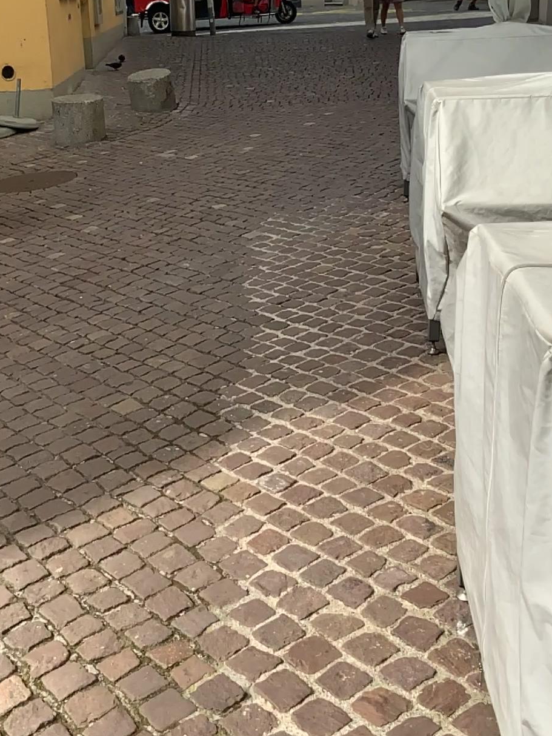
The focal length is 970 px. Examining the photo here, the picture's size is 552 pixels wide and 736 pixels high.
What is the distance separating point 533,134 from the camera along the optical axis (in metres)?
3.40

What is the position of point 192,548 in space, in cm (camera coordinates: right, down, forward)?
(-23, 49, 263)

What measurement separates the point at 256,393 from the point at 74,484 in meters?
0.79

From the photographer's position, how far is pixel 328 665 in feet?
7.02

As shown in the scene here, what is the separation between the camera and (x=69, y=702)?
210cm

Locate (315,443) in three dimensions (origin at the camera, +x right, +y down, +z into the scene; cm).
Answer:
(12, 24, 311)

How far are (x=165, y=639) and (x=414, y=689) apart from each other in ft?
1.95

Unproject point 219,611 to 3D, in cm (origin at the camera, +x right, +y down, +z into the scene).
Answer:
(-14, 59, 236)

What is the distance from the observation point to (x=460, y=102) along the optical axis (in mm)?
3473

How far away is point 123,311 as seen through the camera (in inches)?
178

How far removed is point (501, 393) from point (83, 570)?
1.35 m

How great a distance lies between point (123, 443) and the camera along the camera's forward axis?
10.7 feet

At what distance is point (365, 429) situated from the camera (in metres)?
3.16

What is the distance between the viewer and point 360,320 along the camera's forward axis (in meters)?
4.12

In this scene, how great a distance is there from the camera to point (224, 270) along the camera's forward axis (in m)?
4.92
